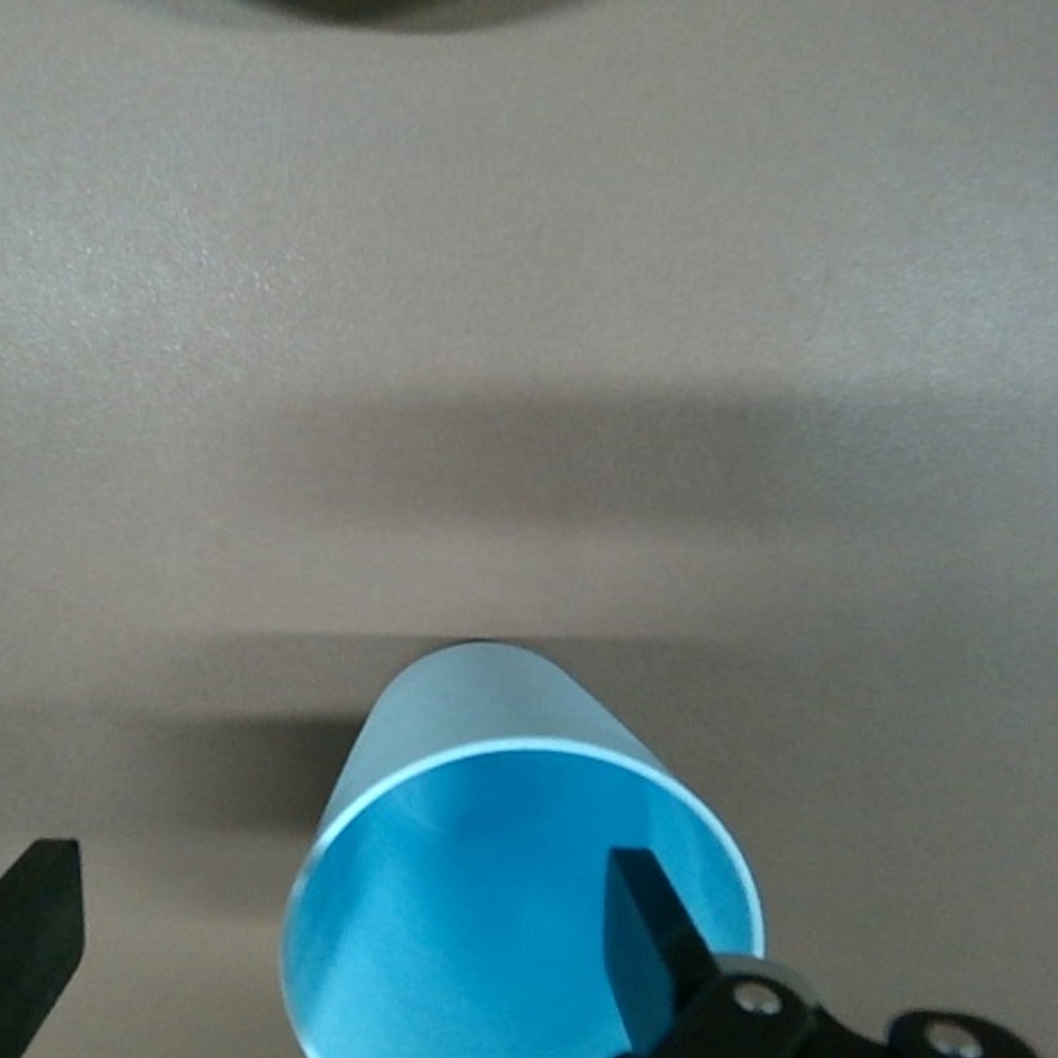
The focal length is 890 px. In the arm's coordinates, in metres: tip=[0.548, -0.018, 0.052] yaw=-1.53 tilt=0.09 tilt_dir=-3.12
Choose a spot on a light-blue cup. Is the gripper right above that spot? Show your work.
Light-blue cup: at (443, 937)
Going straight down, the gripper lands at: (346, 887)
Offset right in the picture: about 0.019 m
Offset up in the picture: about -0.023 m
Picture right, in the arm's axes = (cos(yaw), sin(yaw)) = (cos(-1.53), sin(-1.53)) = (0.041, -0.999)
Picture up, in the arm's axes = (-sin(yaw), cos(yaw)) = (0.999, 0.041)
Move = offset right * picture right + offset up * picture up = 0.019 * (0.041, -0.999) + (-0.023) * (0.999, 0.041) = (-0.022, -0.020) m
Goal = tip + move = (0.548, -0.018) + (-0.022, -0.020) = (0.526, -0.038) m
Distance to move = sqrt((-0.022)^2 + (-0.020)^2) = 0.030 m
Lined up (within 0.02 m)? 0.030 >= 0.02, so no
